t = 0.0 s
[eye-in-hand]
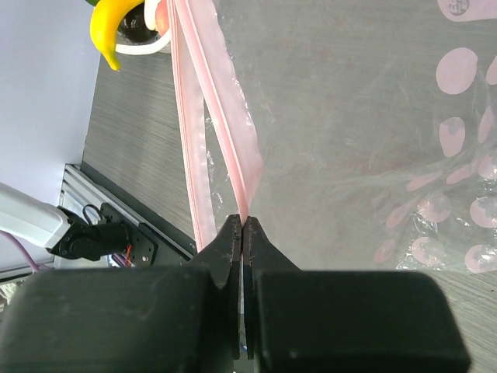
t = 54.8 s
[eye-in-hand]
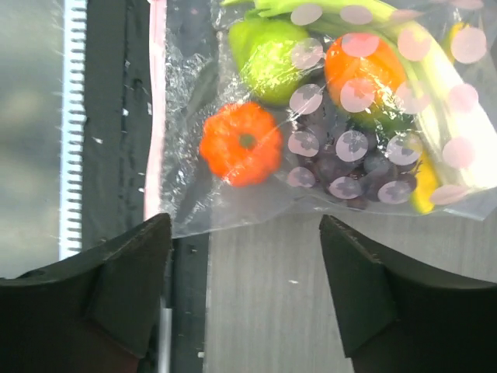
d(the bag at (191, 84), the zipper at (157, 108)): 45 millimeters
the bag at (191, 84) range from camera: 319 millimeters
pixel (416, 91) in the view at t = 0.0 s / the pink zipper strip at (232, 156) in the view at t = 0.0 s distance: 291 millimeters
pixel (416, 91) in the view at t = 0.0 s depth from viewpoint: 311 millimeters
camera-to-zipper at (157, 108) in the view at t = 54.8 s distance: 323 millimeters
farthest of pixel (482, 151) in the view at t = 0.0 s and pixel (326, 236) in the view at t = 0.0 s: pixel (326, 236) in the view at t = 0.0 s
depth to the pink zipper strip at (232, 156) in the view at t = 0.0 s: 99 millimeters
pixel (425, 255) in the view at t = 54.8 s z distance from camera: 335 millimeters
